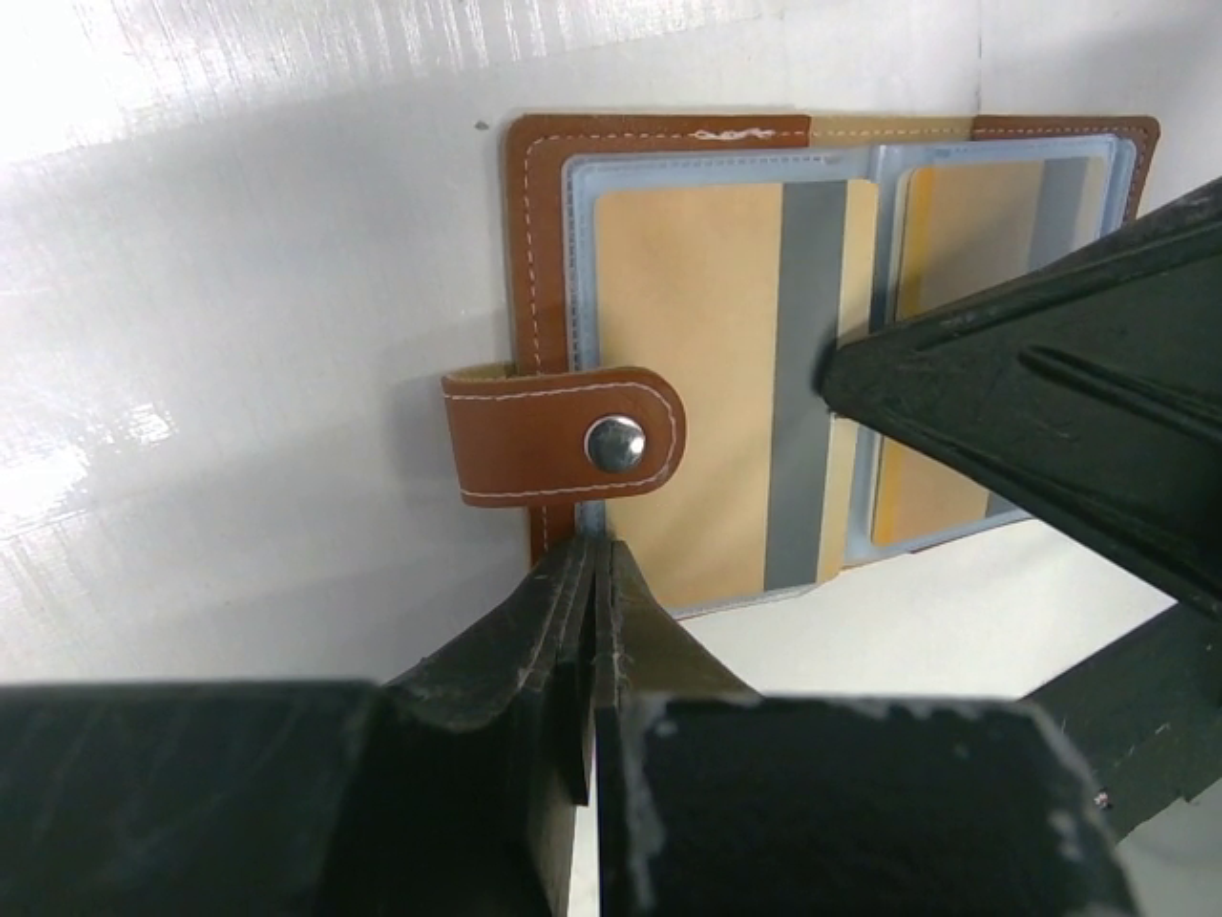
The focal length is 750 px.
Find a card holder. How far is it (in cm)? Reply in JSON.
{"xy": [707, 297], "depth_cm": 14.0}
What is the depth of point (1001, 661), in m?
0.24
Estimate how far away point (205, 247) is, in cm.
10.8
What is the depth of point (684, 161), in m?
0.13
